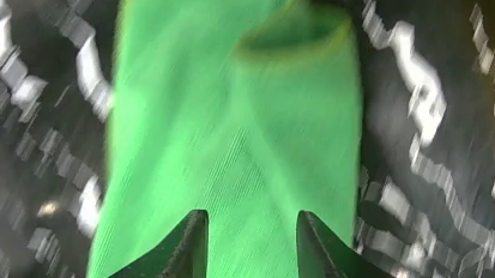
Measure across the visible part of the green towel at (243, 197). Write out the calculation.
Real size ≈ 12.1 cm
Edge pixels: (109, 182), (354, 211)
Size in pixels = √((354 - 109)² + (211 - 182)²) = 247 px
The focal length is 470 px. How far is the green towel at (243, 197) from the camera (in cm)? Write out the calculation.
Distance from the camera = focal length × real size / size in pixels = 470 × 12.1 / 247 = 23.0 cm
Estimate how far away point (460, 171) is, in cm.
21.9
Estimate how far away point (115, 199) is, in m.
0.235
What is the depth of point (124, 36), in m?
0.216
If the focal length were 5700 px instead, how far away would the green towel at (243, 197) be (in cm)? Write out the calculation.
Distance from the camera = focal length × real size / size in pixels = 5700 × 12.1 / 247 = 279.2 cm
